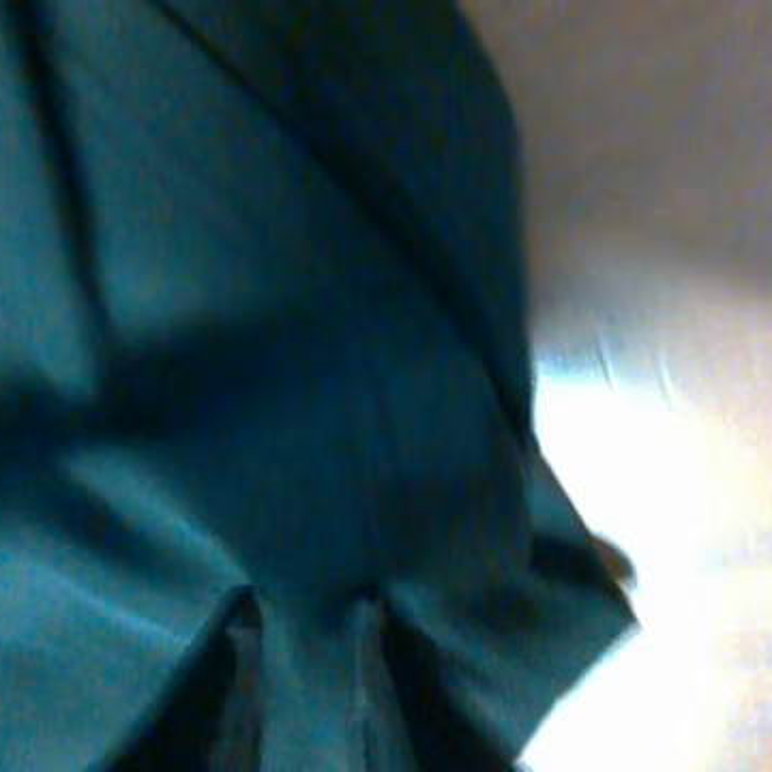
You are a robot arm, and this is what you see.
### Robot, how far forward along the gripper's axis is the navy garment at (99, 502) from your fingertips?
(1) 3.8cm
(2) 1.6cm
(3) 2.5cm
1

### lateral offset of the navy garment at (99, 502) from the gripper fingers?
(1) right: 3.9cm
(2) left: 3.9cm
2

